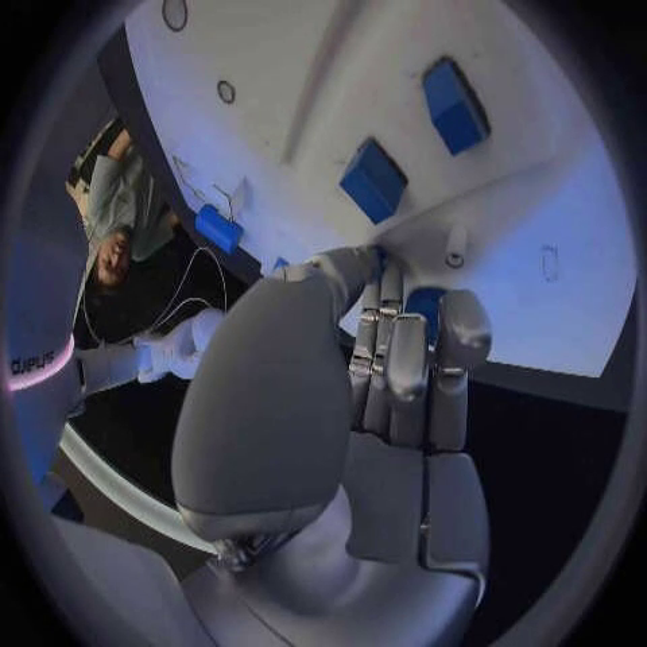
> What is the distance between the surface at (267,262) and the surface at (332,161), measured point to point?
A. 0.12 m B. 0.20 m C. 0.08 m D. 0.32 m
B.
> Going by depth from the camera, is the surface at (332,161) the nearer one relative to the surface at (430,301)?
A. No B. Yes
B.
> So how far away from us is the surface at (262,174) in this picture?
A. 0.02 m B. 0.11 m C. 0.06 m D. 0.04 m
B.
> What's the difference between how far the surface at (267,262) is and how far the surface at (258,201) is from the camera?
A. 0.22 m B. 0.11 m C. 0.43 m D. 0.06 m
B.
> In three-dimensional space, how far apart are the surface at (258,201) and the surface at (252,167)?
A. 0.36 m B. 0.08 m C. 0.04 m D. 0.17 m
C.
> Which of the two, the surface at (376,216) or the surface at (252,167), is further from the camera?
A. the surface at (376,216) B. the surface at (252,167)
B.
